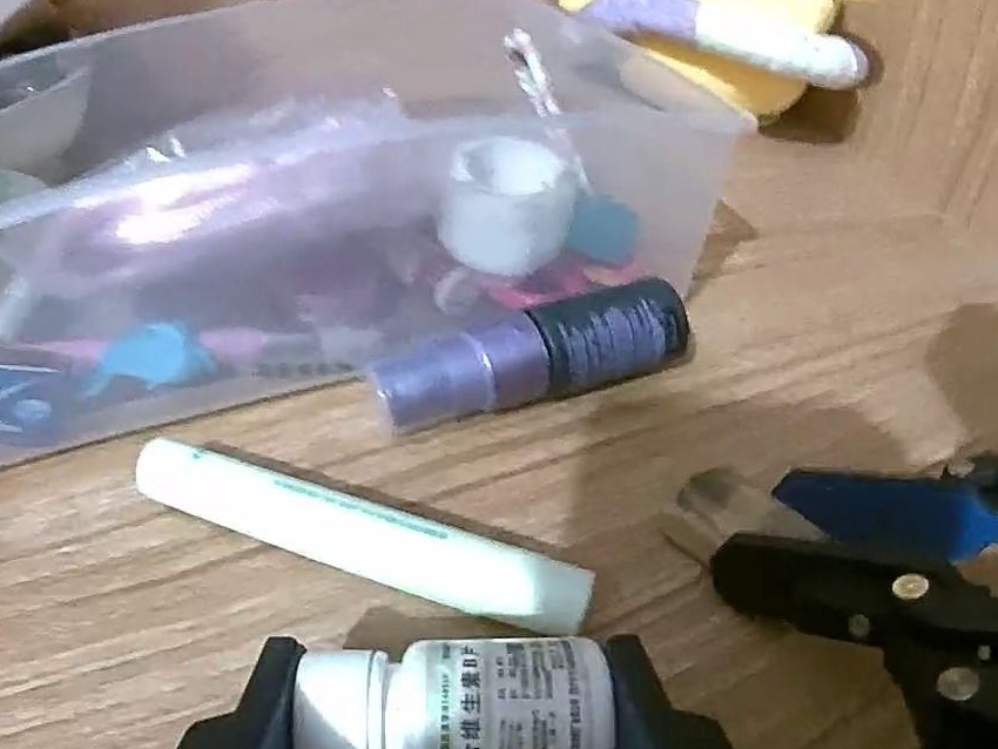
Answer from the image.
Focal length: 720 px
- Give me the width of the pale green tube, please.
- For the pale green tube, the width is 1.9 centimeters.
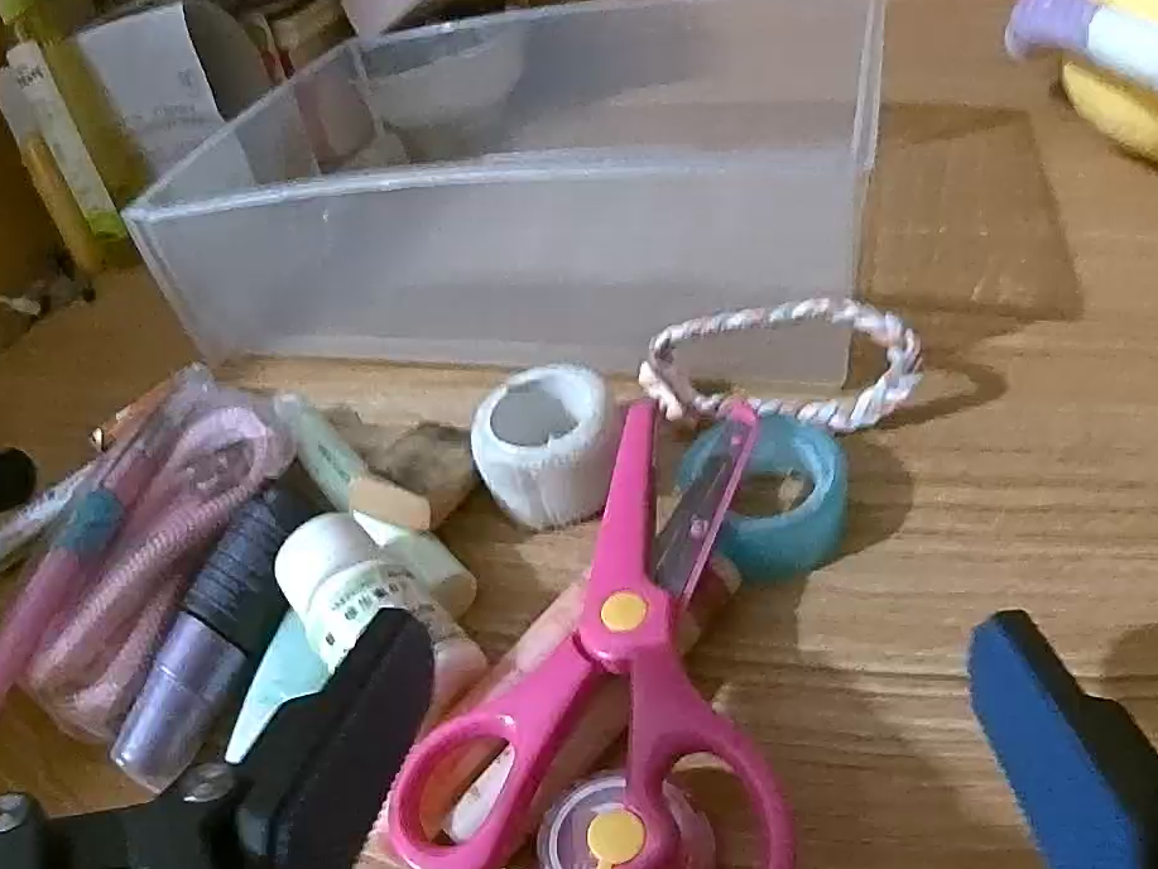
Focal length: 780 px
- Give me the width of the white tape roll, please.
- For the white tape roll, the width is 3.6 centimeters.
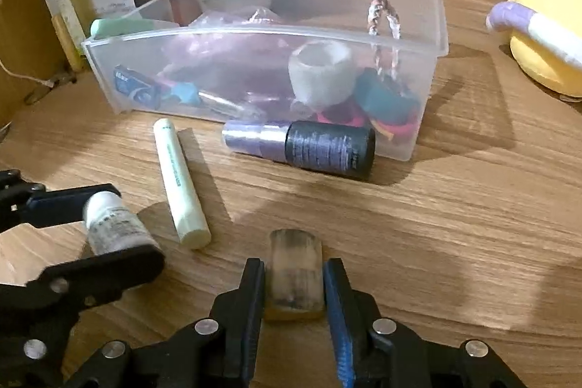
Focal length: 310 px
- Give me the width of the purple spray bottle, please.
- For the purple spray bottle, the width is 2.5 centimeters.
